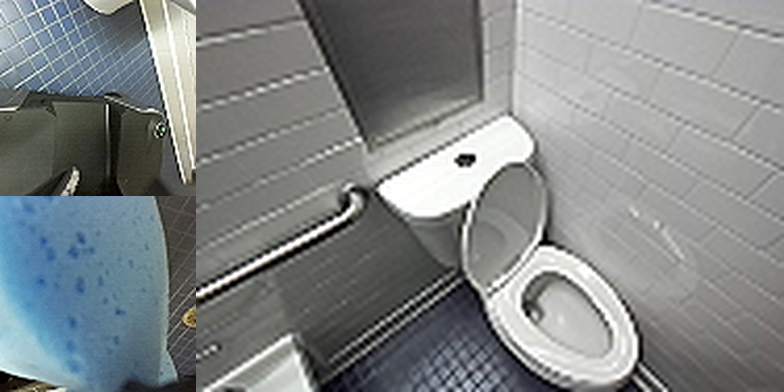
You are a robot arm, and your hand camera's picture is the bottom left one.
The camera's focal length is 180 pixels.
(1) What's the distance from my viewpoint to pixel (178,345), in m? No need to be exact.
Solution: Roughly 0.97 m from the viewpoint.
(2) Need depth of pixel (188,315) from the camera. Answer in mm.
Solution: Close to 852 mm.
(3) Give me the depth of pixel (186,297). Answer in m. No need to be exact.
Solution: 0.79 m or so.
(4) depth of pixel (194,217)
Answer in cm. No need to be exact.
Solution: Roughly 60 cm from the viewpoint.
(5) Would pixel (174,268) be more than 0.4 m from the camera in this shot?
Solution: yep
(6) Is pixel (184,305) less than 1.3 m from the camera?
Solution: yep
